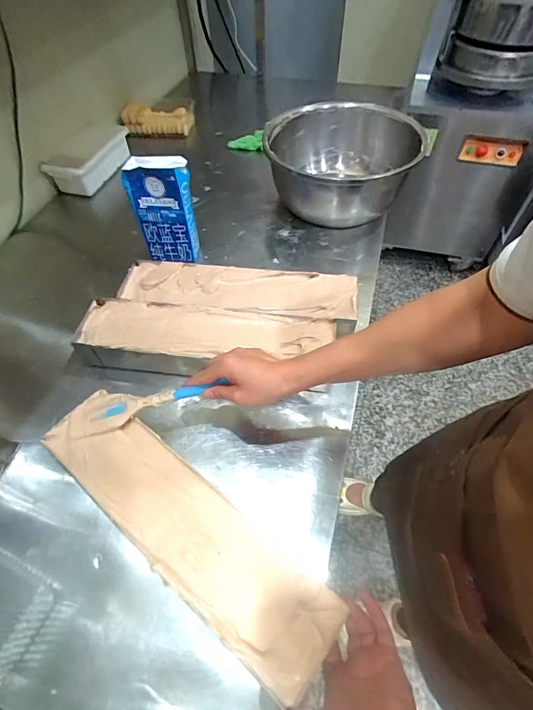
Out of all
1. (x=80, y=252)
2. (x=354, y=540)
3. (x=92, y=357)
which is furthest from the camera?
(x=354, y=540)

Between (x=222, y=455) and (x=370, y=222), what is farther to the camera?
(x=370, y=222)

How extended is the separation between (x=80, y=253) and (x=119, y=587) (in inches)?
32.47

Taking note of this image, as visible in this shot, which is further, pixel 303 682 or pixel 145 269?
pixel 145 269

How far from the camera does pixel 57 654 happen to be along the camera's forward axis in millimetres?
389

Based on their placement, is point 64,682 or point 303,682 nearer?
point 303,682

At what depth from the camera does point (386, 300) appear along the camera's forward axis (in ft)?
5.87

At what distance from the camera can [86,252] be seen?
96.9 cm

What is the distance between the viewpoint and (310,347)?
547 mm

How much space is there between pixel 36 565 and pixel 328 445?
15.72 inches

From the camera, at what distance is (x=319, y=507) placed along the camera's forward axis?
0.47 m

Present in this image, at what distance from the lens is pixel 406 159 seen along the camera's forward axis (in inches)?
32.29

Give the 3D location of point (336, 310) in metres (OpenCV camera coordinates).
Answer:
(0.115, -0.073, 0.592)

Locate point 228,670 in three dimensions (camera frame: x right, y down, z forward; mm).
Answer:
(-40, 331, 381)

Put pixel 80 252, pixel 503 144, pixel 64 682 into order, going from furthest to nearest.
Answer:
pixel 503 144, pixel 80 252, pixel 64 682

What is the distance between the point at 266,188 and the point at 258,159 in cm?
16.0

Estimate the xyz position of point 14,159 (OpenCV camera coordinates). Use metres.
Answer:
(-0.551, -0.428, 0.796)

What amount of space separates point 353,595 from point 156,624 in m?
0.88

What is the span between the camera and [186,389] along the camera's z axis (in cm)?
47.9

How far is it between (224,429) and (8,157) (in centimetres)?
77.0

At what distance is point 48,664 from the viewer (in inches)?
15.13

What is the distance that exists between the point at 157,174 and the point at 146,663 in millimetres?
676

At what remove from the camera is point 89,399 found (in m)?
0.49
